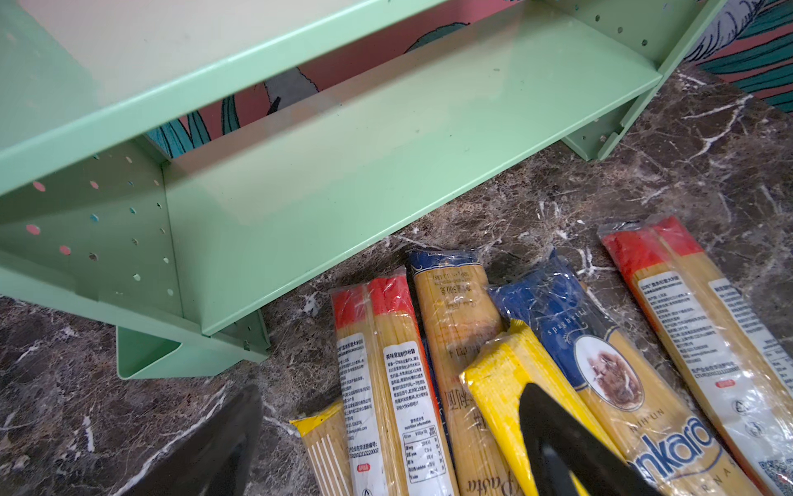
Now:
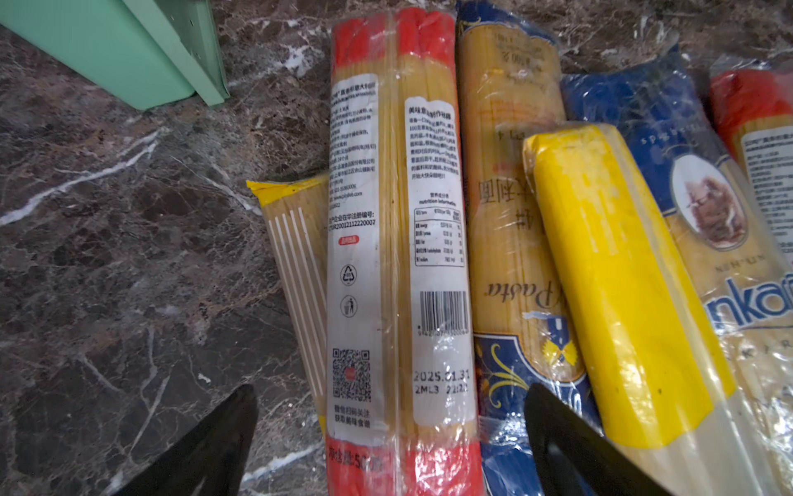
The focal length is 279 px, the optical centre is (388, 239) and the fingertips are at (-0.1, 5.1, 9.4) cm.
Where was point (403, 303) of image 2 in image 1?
out of view
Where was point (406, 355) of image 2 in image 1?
out of view
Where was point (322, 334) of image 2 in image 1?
out of view
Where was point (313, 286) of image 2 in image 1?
out of view
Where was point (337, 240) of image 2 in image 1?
[356, 468]
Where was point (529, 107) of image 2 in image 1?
[467, 324]
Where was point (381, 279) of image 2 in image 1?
out of view
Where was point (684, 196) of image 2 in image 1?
[589, 371]
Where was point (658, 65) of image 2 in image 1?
[544, 270]
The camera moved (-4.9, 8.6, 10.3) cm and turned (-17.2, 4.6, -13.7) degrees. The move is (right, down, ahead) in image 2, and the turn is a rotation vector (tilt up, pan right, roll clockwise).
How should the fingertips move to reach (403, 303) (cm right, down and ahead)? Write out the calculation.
Same point in image 1: out of view, so can't triangulate
Depth ≈ 14.2 cm
Right of the camera ≈ 0.7 cm
Down from the camera ≈ 3.0 cm
From the fingertips = (right, down, depth) - fingertips = (0.7, 3.0, 14.2) - (-0.1, 5.1, 9.4) = (0.8, -2.1, 4.8) cm
Between the fingers? no
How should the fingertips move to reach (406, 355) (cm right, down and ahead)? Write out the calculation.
Same point in image 1: out of view, so can't triangulate
Depth ≈ 13.7 cm
Right of the camera ≈ 0.9 cm
Down from the camera ≈ 5.3 cm
From the fingertips = (right, down, depth) - fingertips = (0.9, 5.3, 13.7) - (-0.1, 5.1, 9.4) = (1.0, 0.2, 4.3) cm
Between the fingers? no
